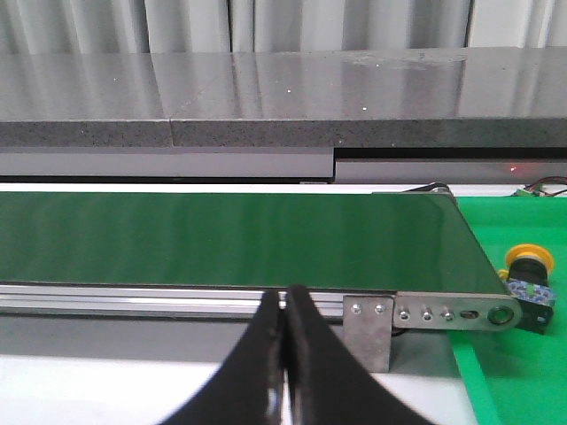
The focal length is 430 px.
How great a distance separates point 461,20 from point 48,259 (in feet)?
3.302

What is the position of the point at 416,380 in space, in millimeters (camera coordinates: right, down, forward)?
(94, 128, 315)

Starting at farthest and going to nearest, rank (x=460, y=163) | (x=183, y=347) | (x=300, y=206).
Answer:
(x=460, y=163) > (x=300, y=206) > (x=183, y=347)

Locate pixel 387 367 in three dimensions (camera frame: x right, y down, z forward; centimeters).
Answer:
(7.4, 12.0, 31.9)

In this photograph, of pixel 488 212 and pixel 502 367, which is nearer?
pixel 502 367

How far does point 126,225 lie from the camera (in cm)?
39.2

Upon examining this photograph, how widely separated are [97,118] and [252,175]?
0.226m

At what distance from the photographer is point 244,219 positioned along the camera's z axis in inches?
15.45

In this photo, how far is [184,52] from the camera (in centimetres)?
108.8

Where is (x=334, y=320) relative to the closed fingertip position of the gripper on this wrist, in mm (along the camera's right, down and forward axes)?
(34, 54, 200)

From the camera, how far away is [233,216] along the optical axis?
1.306ft

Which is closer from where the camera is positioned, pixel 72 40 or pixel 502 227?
pixel 502 227

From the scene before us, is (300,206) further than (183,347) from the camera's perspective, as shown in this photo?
Yes

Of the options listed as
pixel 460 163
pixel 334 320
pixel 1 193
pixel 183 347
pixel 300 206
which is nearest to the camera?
pixel 334 320

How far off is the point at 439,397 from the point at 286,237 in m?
0.161

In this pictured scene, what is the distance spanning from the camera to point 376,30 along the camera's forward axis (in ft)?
3.397

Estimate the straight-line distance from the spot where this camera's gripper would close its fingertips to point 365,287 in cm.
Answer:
19.3

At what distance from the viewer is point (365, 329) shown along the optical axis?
0.306 m

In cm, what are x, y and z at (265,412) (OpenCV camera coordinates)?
(-0.3, 3.1, 6.4)

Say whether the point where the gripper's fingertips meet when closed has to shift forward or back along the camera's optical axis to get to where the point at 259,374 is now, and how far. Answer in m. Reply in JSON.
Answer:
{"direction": "back", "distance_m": 0.043}

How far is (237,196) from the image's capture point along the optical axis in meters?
0.433

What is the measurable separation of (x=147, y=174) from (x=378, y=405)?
614 millimetres

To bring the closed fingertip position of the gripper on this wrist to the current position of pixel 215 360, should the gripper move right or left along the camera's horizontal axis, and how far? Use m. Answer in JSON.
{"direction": "left", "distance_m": 0.057}

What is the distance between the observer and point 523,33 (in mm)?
999

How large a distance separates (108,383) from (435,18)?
1018 millimetres

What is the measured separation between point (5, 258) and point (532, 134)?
0.580m

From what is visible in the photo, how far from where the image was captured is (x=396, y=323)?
29.9 cm
